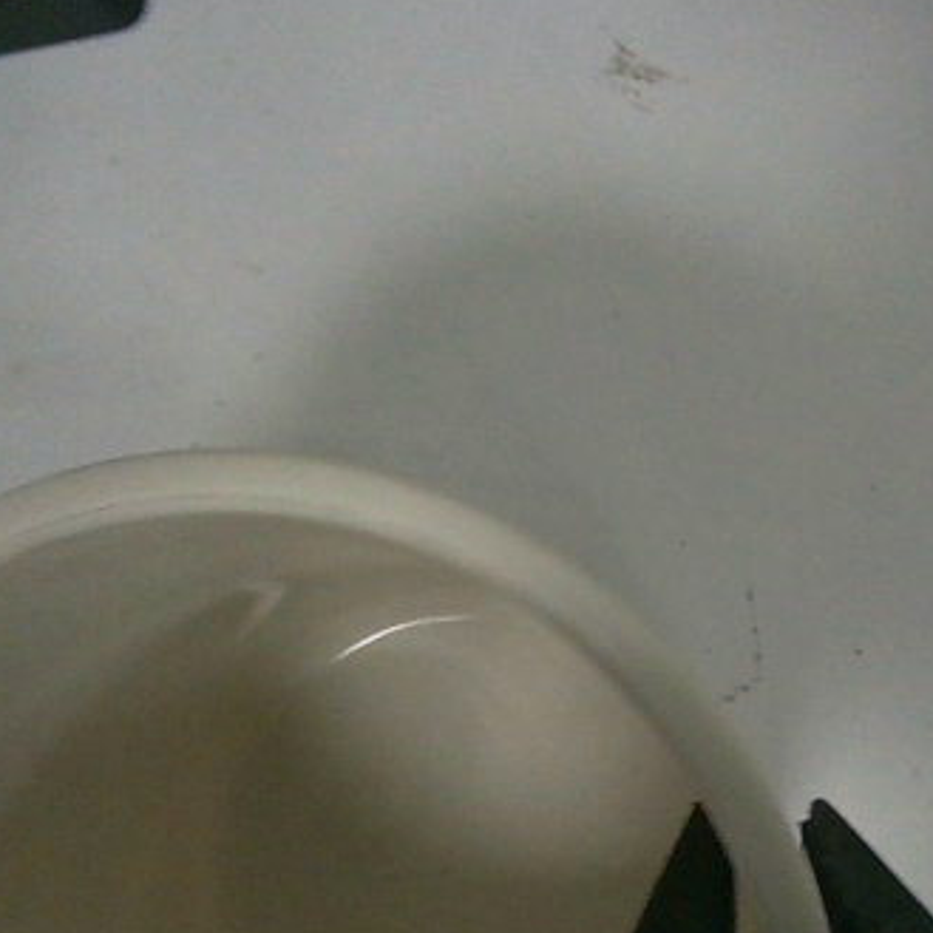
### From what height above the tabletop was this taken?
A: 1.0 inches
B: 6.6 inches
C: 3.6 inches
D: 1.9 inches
B

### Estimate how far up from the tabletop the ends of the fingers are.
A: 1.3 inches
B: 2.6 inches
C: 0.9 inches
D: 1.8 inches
B

